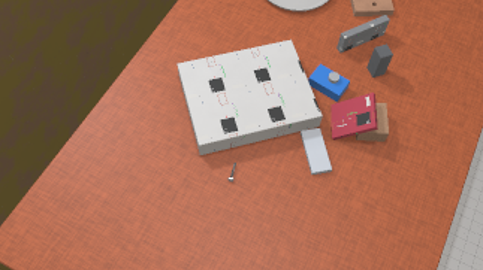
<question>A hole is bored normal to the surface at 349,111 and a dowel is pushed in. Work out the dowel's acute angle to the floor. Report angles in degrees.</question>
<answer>53</answer>
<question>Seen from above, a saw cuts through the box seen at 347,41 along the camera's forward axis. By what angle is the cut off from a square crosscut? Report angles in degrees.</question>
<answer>27</answer>
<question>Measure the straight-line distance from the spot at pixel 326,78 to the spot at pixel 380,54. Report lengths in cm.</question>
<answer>10</answer>
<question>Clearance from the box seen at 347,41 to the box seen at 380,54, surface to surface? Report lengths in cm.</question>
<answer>5</answer>
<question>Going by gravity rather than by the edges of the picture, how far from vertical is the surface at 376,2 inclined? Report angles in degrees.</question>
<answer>89</answer>
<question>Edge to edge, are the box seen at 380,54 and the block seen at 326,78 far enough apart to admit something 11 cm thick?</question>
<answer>nope</answer>
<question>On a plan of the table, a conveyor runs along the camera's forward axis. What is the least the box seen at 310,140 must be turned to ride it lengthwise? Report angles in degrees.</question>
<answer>12</answer>
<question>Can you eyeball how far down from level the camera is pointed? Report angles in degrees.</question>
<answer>62</answer>
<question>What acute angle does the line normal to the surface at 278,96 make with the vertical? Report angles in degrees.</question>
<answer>0</answer>
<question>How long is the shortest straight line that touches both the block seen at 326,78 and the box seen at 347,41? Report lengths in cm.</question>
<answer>6</answer>
